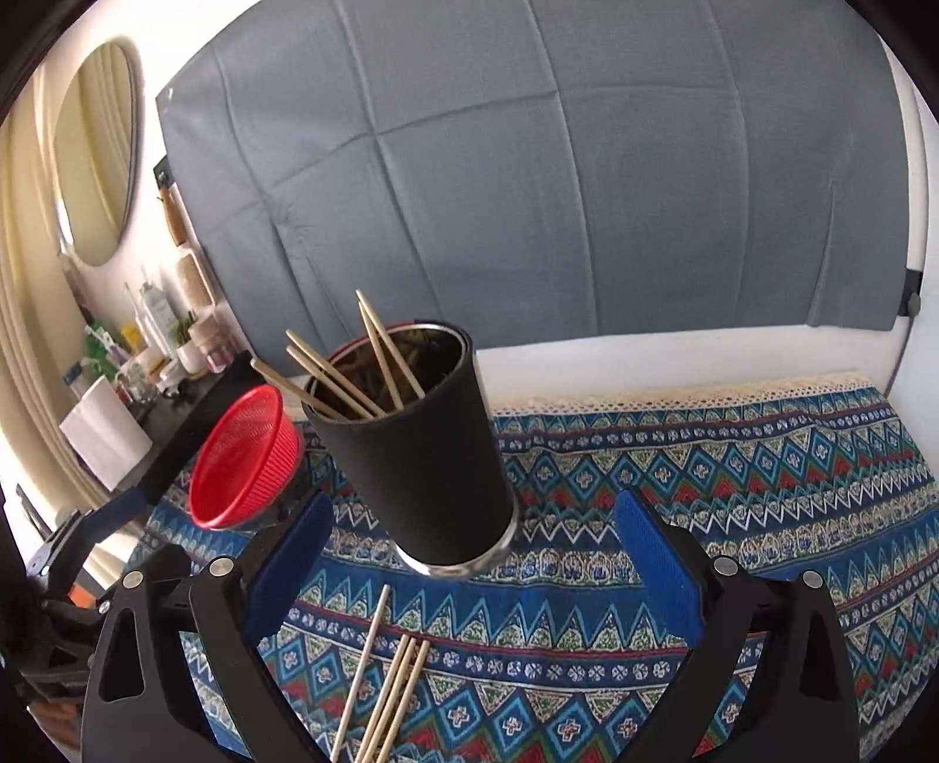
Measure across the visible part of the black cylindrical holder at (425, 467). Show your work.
Real size ≈ 9.2 cm
Opposite edges: (345, 474), (493, 434)
Size in pixels = √((493 − 345)² + (474 − 434)²) = 153 px
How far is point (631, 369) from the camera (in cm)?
40.7
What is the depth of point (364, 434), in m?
0.169
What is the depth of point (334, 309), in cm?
49.3
